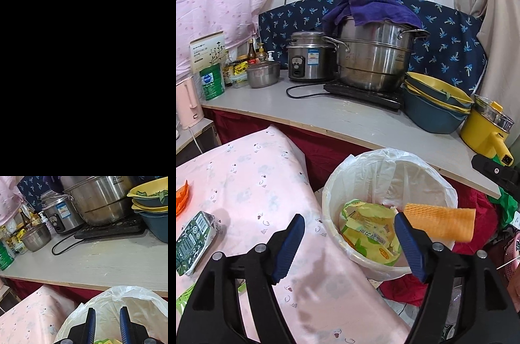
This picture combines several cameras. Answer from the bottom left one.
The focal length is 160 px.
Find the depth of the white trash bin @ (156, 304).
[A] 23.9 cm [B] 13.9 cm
A
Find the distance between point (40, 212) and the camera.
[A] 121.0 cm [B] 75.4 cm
A
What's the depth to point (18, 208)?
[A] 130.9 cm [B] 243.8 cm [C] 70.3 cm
A
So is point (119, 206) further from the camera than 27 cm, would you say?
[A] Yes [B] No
A
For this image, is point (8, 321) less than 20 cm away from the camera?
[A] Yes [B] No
B
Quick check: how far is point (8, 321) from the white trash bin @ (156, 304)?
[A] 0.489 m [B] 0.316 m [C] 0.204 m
A
